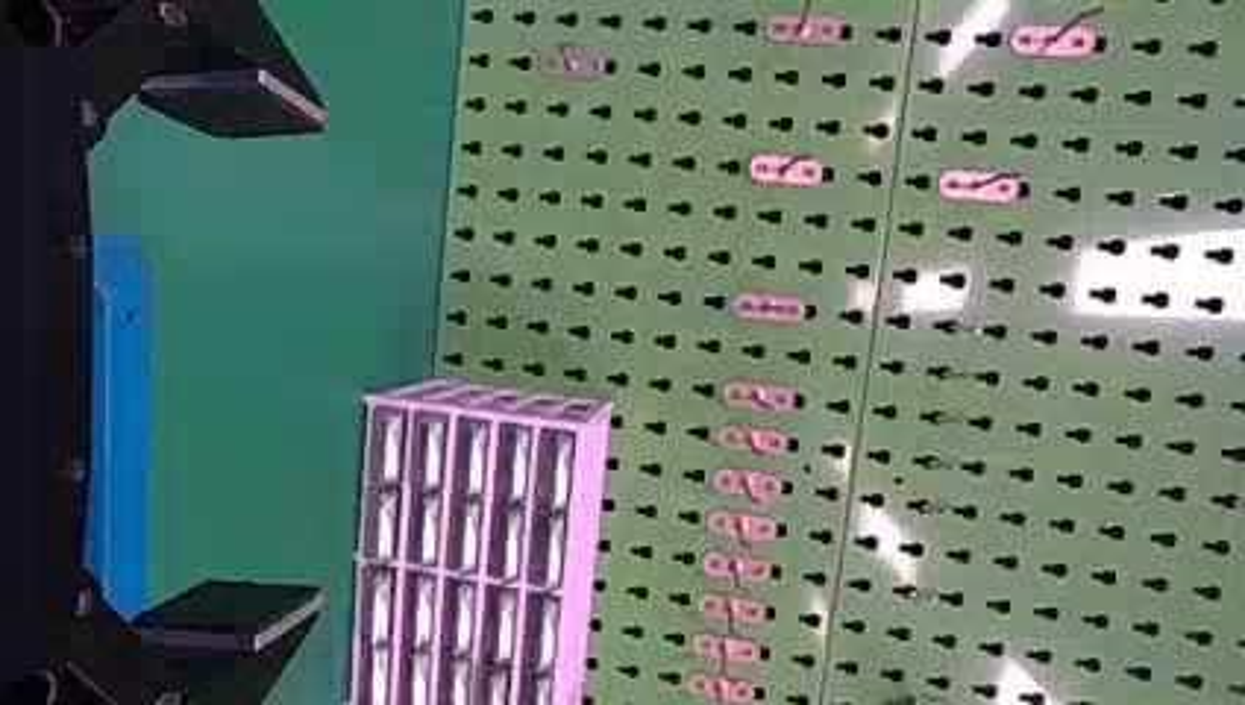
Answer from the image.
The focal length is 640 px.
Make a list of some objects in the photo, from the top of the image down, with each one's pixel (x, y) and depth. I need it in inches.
1. pink pegboard hook: [1035, 39], 25.1 in
2. pink pegboard hook: [562, 60], 27.8 in
3. pink pegboard hook: [770, 168], 26.8 in
4. pink pegboard hook: [982, 186], 25.8 in
5. green metal pegboard: [970, 301], 26.2 in
6. pink pegboard hook: [753, 306], 27.6 in
7. pink pegboard hook: [741, 395], 28.0 in
8. pink pegboard hook: [744, 439], 28.0 in
9. pink pegboard hook: [761, 489], 28.0 in
10. pink drawer organizer: [480, 527], 23.6 in
11. pink pegboard hook: [753, 530], 28.2 in
12. blue plastic part: [115, 539], 10.0 in
13. pink pegboard hook: [741, 568], 28.4 in
14. pink pegboard hook: [717, 606], 28.7 in
15. pink pegboard hook: [717, 647], 28.9 in

